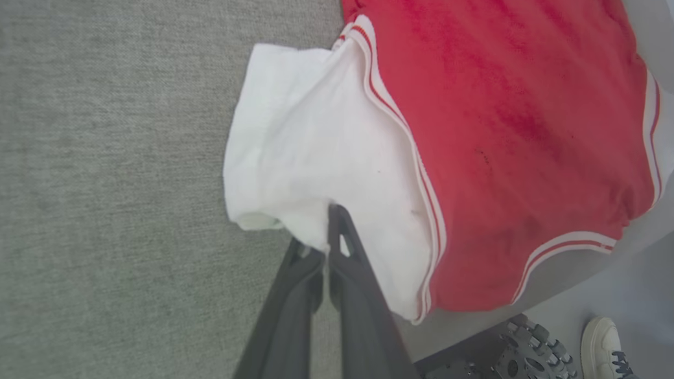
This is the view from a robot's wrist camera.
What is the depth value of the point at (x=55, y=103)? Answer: Depth: 4.5in.
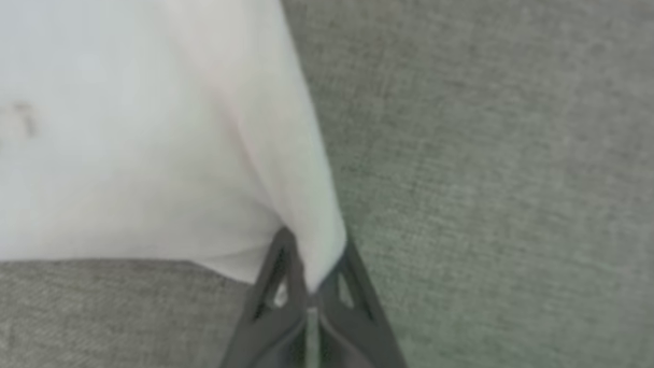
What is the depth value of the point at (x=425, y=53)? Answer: Depth: 3.7in.
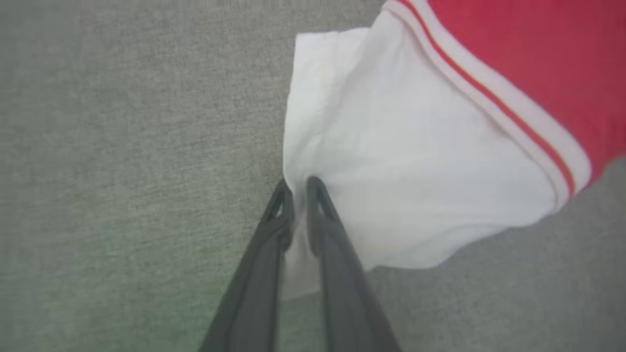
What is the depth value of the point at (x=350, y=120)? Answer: Depth: 4.0in.
